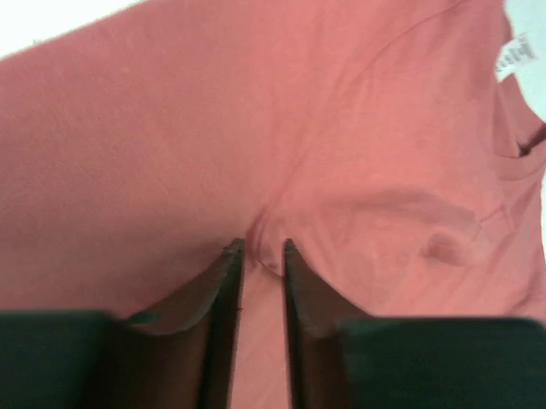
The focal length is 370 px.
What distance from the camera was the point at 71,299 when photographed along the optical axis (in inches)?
5.05

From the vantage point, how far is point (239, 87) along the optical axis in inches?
6.11

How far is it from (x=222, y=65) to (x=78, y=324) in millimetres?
135

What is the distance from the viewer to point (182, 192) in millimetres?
148

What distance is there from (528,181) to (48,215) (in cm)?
33.7

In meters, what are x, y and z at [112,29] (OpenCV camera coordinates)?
(-0.057, -0.062, 0.130)

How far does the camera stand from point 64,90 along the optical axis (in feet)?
0.405

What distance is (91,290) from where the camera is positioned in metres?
0.132

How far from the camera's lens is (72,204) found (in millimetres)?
127

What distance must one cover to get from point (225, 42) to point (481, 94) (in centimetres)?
18.3

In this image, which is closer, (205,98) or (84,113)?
(84,113)

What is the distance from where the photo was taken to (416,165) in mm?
221

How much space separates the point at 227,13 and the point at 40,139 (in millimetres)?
86

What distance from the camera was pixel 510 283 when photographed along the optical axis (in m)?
0.322

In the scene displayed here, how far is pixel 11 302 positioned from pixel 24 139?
52mm

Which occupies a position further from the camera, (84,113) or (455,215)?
(455,215)

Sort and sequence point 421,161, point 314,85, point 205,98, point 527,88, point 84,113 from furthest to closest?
point 527,88 > point 421,161 > point 314,85 > point 205,98 > point 84,113

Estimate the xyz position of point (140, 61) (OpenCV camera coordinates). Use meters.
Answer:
(-0.049, -0.053, 0.135)

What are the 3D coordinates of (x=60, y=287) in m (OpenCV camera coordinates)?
(-0.073, 0.029, 0.126)

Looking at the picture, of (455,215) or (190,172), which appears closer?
(190,172)

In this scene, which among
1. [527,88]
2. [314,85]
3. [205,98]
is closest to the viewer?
[205,98]

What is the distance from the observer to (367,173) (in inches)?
7.87
